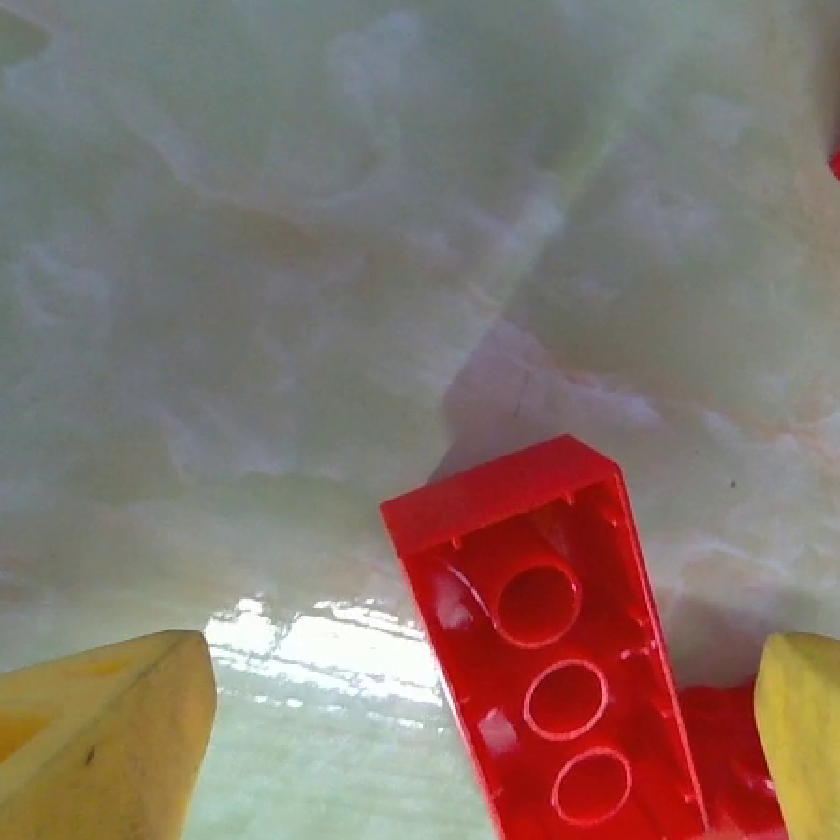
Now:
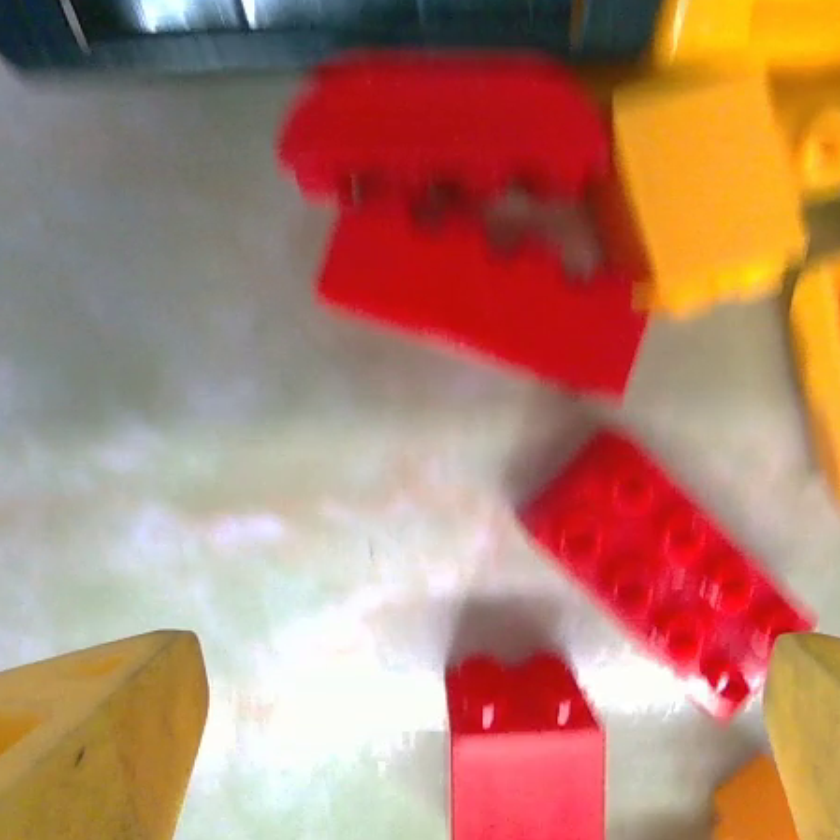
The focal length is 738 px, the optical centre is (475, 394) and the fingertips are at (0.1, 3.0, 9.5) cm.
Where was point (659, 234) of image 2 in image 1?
out of view
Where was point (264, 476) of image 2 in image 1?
[665, 339]
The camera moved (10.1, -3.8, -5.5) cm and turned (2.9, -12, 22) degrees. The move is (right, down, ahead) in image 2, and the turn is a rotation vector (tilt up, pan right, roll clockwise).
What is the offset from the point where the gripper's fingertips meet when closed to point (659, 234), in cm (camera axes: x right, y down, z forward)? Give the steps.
Same point in image 1: out of view, so can't triangulate
Depth ≈ 14.4 cm
Right of the camera = (x − centre x) × depth / focal length = (659 − 475) × 14.4 / 738 = 3.6 cm
Down from the camera = (y − centre y) × depth / focal length = (234 − 394) × 14.4 / 738 = -3.1 cm
Offset = (right, down, depth) − fingertips = (3.6, -3.1, 14.4) − (0.1, 3.0, 9.5) = (3.5, -6.1, 4.9) cm
Would the fingertips close on that exact spot? no
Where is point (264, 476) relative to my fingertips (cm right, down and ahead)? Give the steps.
Same point in image 1: (665, 339)
Lens distortion: small
Without the rotation = (665, 339) rotated by (-2.9, 12, -22) degrees = (805, 270)
Disparity in x = 805 − 264 = 541 px
Pixels from centre = 805 − 475 = 330 px
Depth = (focal length × move right − pixels from centre × move ahead) / disparity = (738 × 10.1 − 330 × (-5.5)) / 541 = (7453.8 − (-1815)) / 541 = 9268.8 / 541 = 17.1 cm
Right of the camera = (x − centre x) × depth / focal length = (264 − 475) × 17.1 / 738 = -4.9 cm
Down from the camera = (y − centre y) × depth / focal length = (476 − 394) × 17.1 / 738 = 1.9 cm
Offset = (right, down, depth) − fingertips = (-4.9, 1.9, 17.1) − (0.1, 3.0, 9.5) = (-5.0, -1.1, 7.6) cm
Would the fingertips close on that exact spot? no
